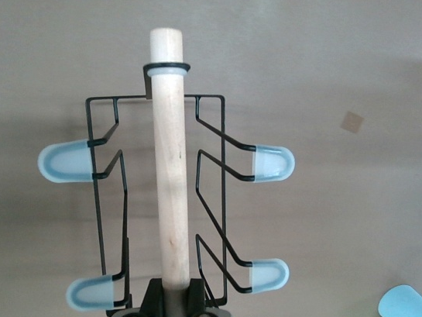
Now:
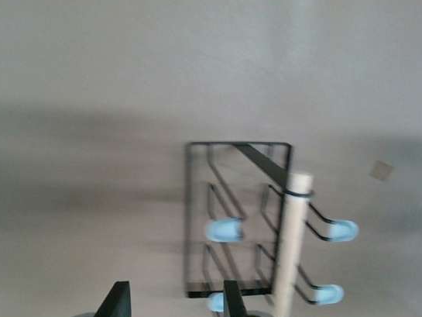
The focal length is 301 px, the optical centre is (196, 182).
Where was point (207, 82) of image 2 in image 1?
[167, 24]
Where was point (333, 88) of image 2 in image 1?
[300, 32]
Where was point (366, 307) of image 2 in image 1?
[342, 266]
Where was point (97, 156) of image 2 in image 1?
[49, 111]
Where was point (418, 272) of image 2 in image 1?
[389, 227]
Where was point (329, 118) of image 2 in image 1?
[297, 66]
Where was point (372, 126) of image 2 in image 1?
[341, 74]
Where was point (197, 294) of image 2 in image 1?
hidden
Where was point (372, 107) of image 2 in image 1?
[339, 53]
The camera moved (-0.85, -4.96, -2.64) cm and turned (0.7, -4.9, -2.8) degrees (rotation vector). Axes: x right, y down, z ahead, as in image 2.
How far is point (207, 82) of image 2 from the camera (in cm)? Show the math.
Match in image 1: (167, 24)
Lens distortion: small
Without the rotation = (167, 24) rotated by (-0.7, 4.9, 2.8) degrees = (200, 29)
Disparity in y = 29 - 82 = -53 px
Pixels from centre = 29 - 182 = -153 px
Depth = (focal length * move down - pixels from centre * move ahead) / disparity = (301 * (-4.96) - (-153) * (-2.64)) / (-53) = (-1492.96 - 403.92) / (-53) = -1896.88 / (-53) = 35.8 cm
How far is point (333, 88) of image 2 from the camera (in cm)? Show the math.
Match in image 1: (300, 32)
Lens distortion: small
Without the rotation = (300, 32) rotated by (-0.7, 4.9, 2.8) degrees = (336, 37)
Disparity in y = 37 - 88 = -51 px
Pixels from centre = 37 - 182 = -145 px
Depth = (focal length * move down - pixels from centre * move ahead) / disparity = (301 * (-4.96) - (-145) * (-2.64)) / (-51) = (-1492.96 - 382.8) / (-51) = -1875.76 / (-51) = 36.8 cm
